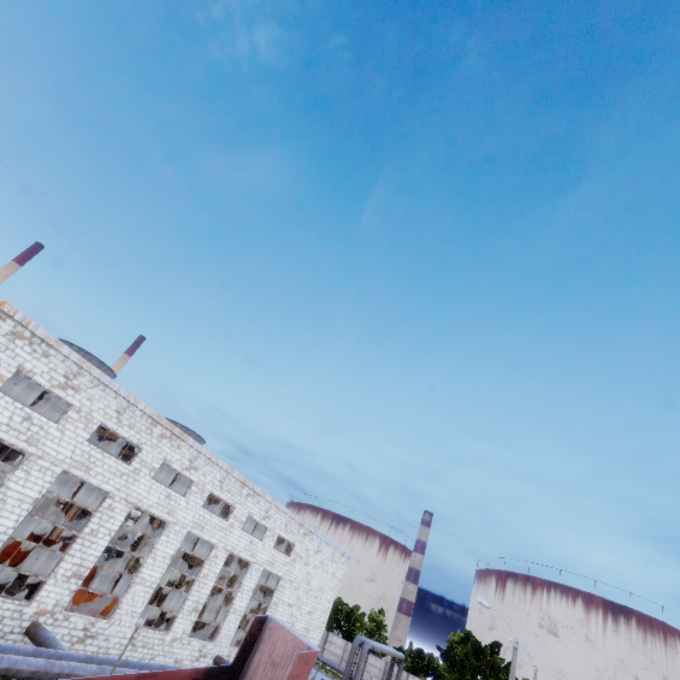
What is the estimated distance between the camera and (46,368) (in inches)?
705

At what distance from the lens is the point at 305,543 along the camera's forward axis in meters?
34.6

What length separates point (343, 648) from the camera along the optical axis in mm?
50868

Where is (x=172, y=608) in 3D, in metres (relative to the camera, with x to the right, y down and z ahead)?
(-14.98, 24.22, 35.19)

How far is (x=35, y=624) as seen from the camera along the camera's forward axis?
17709mm

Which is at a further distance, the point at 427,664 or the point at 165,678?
the point at 427,664

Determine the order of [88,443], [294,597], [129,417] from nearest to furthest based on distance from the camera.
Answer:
[88,443] → [129,417] → [294,597]

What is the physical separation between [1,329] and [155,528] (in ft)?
107

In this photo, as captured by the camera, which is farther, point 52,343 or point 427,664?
point 427,664

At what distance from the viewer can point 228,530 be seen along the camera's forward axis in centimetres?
2716

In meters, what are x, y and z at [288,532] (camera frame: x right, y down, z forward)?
(-4.29, 16.26, 32.62)

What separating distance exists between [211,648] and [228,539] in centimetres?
690

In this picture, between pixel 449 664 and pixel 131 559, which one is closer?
pixel 131 559

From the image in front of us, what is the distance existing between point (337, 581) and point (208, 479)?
2240 centimetres

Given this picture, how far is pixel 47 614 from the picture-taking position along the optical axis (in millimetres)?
18285

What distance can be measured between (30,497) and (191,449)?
825cm

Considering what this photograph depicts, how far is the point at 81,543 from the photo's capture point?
19.4 m

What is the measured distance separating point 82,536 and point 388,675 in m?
40.6

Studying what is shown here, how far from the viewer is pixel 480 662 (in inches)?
1753

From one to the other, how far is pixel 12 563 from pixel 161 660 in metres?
14.3

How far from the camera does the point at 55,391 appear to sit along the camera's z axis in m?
18.2

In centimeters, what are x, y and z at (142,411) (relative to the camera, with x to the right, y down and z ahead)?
(-1084, 396, 2156)

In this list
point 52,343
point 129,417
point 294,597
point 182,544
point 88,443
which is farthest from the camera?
point 182,544
